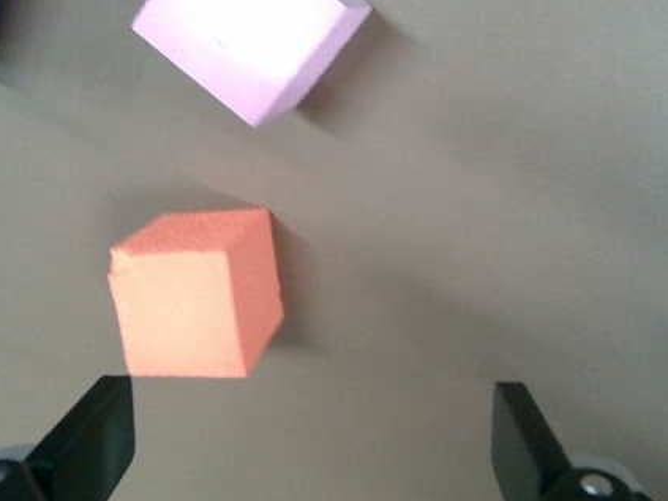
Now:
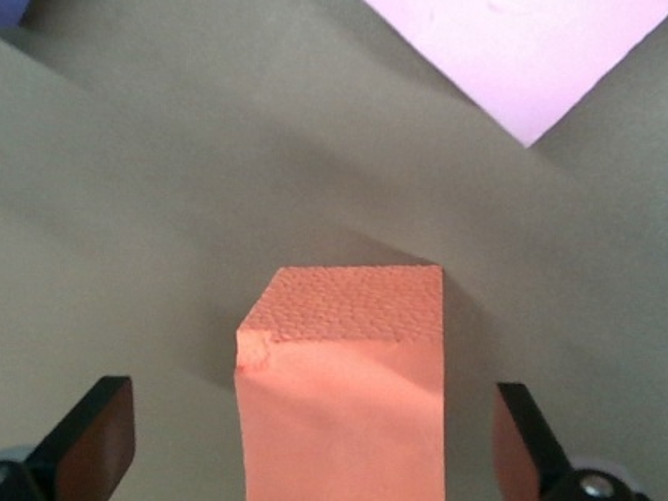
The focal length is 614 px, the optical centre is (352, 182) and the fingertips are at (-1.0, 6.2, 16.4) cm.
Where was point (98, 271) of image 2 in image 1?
[47, 221]
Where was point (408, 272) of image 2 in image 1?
[242, 213]
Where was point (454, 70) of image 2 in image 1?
[205, 83]
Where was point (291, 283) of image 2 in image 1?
[163, 223]
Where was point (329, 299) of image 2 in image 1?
[179, 230]
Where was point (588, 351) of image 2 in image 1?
[371, 261]
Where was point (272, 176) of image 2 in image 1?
[152, 152]
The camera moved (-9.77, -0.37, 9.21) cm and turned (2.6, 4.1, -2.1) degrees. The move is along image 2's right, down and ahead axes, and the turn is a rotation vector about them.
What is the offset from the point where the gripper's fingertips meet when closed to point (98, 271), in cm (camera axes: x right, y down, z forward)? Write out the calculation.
Match in image 1: (47, 221)
Lens distortion: small
With the camera's turn undone = (47, 221) rotated by (-2.6, -4.1, 2.1) degrees = (-13, 239)
Parallax in x = -13 - 98 = -111 px
Pixels from centre = -13 - 352 = -365 px
Depth = (focal length * move right - pixels from centre * move ahead) / parallax = (614 * (-9.77) - (-365) * 9.21) / (-111) = (-5998.78 - (-3361.65)) / (-111) = -2637.13 / (-111) = 23.8 cm
Right of the camera = (x - centre x) * depth / focal length = (98 - 352) * 23.8 / 614 = -9.8 cm
Down from the camera = (y - centre y) * depth / focal length = (271 - 182) * 23.8 / 614 = 3.4 cm
From the fingertips = (right, down, depth) - fingertips = (-9.8, 3.4, 23.8) - (-1.0, 6.2, 16.4) = (-8.8, -2.8, 7.4) cm
Would closing now pinch that exact spot? no
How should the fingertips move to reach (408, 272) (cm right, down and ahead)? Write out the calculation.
Match in image 1: (242, 213)
Lens distortion: small
With the camera's turn undone = (242, 213) rotated by (-2.6, -4.1, 2.1) degrees = (194, 237)
Parallax in x = 194 - 408 = -214 px
Pixels from centre = 194 - 352 = -158 px
Depth = (focal length * move right - pixels from centre * move ahead) / parallax = (614 * (-9.77) - (-158) * 9.21) / (-214) = (-5998.78 - (-1455.18)) / (-214) = -4543.6 / (-214) = 21.2 cm
Right of the camera = (x - centre x) * depth / focal length = (408 - 352) * 21.2 / 614 = 1.9 cm
Down from the camera = (y - centre y) * depth / focal length = (272 - 182) * 21.2 / 614 = 3.1 cm
From the fingertips = (right, down, depth) - fingertips = (1.9, 3.1, 21.2) - (-1.0, 6.2, 16.4) = (2.9, -3.1, 4.8) cm
Would closing now pinch that exact spot? no
